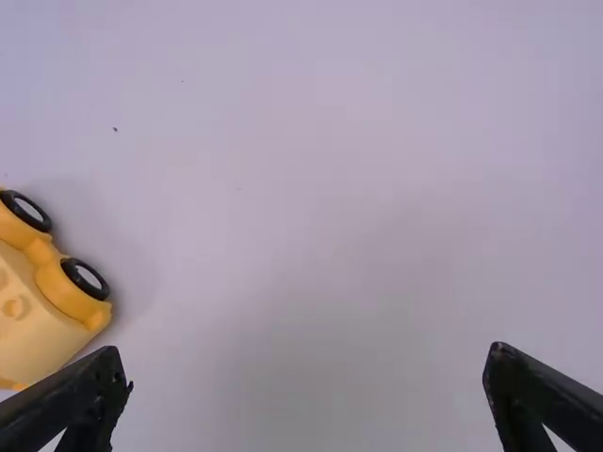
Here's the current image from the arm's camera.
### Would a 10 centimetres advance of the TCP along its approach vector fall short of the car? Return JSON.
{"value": false}

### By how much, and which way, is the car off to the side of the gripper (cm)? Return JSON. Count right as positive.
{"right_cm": -11.2}

